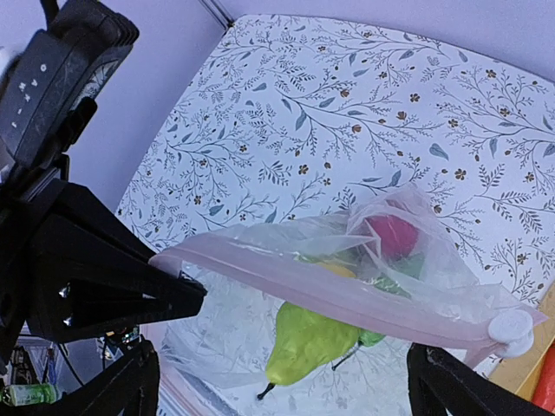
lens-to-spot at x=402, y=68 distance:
0.43 m.
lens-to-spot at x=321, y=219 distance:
0.41 m.
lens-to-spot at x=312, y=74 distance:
0.50 m.
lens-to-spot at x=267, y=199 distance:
0.47 m.
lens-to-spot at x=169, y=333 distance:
0.48 m.
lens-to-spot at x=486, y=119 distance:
0.35 m.
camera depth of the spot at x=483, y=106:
0.35 m.
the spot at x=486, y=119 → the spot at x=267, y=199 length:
0.36 m.
